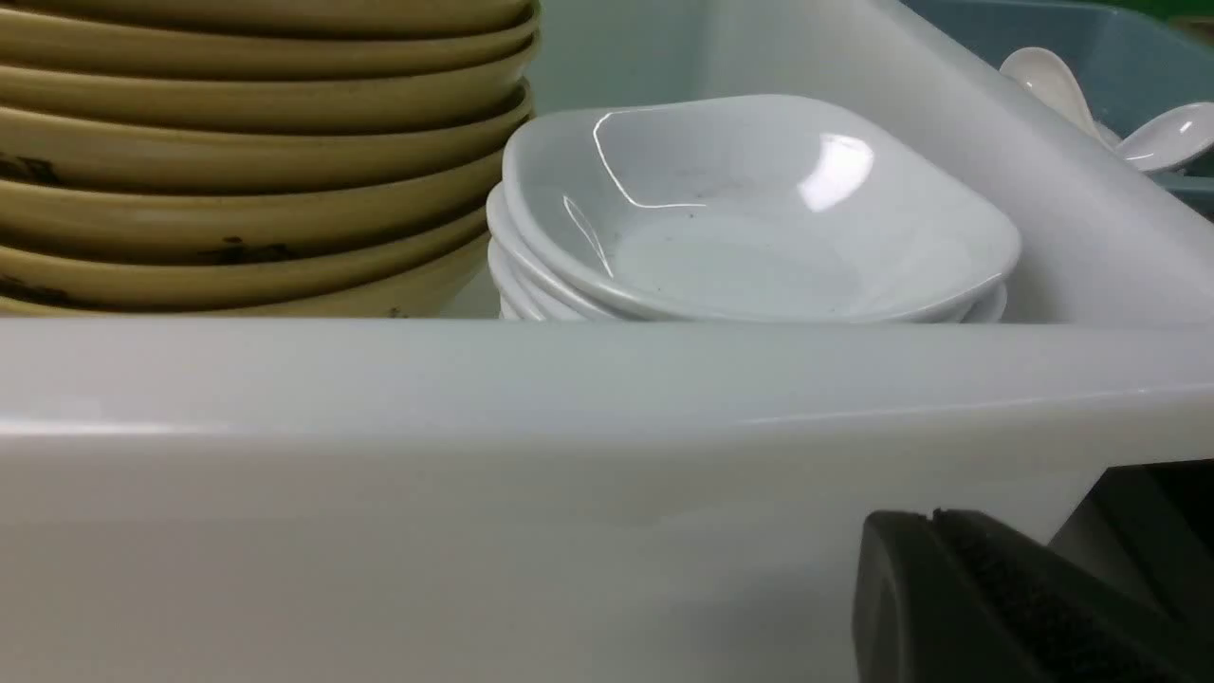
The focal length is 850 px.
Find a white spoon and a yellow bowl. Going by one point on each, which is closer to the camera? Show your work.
White spoon: at (1173, 138), depth ~ 47.6 cm
Yellow bowl: at (398, 102), depth ~ 25.0 cm
Depths: 25.0 < 47.6
Answer: yellow bowl
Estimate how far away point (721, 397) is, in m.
0.12
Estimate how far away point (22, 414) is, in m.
0.10
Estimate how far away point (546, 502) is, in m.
0.12
